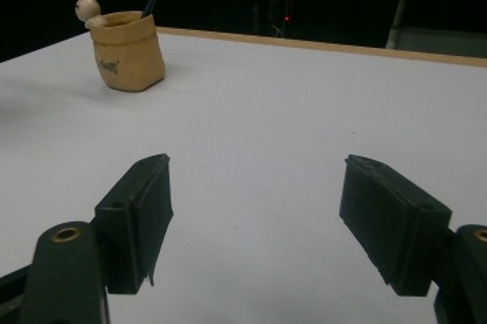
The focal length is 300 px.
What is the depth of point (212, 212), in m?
0.199
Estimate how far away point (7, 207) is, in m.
0.221
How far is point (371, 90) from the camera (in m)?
0.310
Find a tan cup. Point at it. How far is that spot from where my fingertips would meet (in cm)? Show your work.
Where the fingertips would meet: pixel (254, 181), depth ≈ 11.2 cm
Tan cup: pixel (127, 51), depth ≈ 33.4 cm
Forward = object depth − fingertip depth = 33.4 − 11.2 = 22.2 cm
Right of the fingertips ≈ -12.5 cm
Down from the fingertips ≈ -13.3 cm
Straight-line distance = √(forward² + right² + down²) = √(22.2² + (-12.5)² + (-13.3)²) = 28.7 cm
